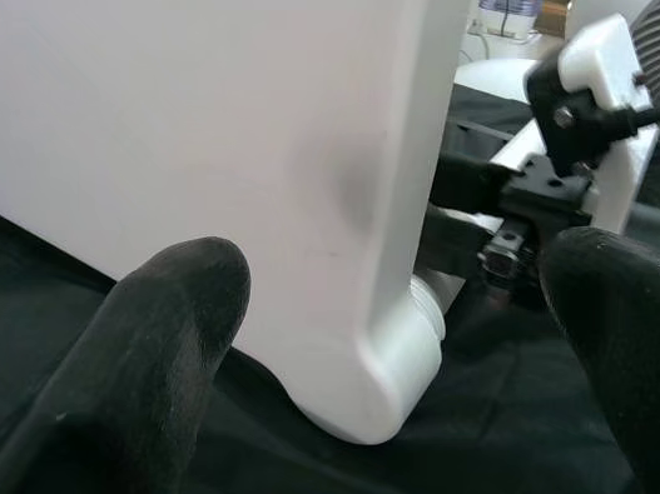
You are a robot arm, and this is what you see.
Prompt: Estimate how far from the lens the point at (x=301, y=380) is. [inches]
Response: Somewhere near 8.7 in.

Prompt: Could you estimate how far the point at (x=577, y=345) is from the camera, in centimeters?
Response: 8.8 cm.

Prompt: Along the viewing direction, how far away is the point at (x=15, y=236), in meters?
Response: Looks like 0.282 m.

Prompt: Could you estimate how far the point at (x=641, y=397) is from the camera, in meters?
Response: I'd estimate 0.071 m.

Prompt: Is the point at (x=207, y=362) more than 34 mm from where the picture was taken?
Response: yes

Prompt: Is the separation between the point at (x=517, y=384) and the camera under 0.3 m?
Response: yes

